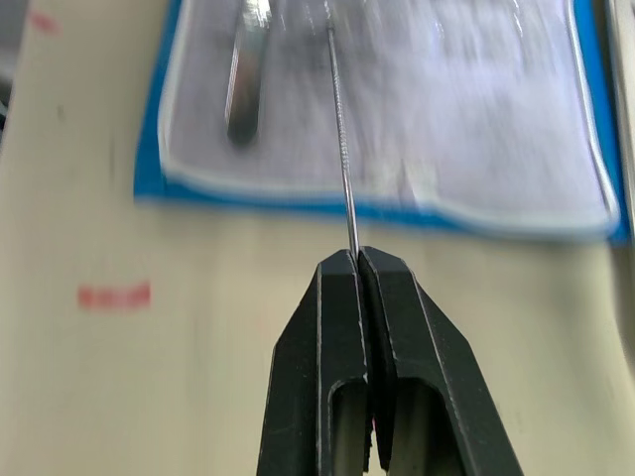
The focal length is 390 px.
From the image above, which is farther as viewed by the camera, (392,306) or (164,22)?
(164,22)

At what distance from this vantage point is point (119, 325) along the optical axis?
0.405 ft

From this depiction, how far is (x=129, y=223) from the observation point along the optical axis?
129 mm

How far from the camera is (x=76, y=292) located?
0.408 ft

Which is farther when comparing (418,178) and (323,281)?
(418,178)

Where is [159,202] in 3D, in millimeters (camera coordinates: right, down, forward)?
(-54, -11, 132)

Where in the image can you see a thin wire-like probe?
[341, 138]

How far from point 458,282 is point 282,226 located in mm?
73

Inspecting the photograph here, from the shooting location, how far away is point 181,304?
129mm

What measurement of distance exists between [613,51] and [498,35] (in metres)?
0.068

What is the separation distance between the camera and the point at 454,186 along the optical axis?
0.500ft

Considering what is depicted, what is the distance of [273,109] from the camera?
142mm

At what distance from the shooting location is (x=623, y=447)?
15.5 centimetres

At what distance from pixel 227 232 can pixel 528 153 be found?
0.425 feet

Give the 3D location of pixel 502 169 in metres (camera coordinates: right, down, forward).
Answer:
(0.077, -0.027, 0.159)

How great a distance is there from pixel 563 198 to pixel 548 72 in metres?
0.061

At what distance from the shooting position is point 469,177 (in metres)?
0.155
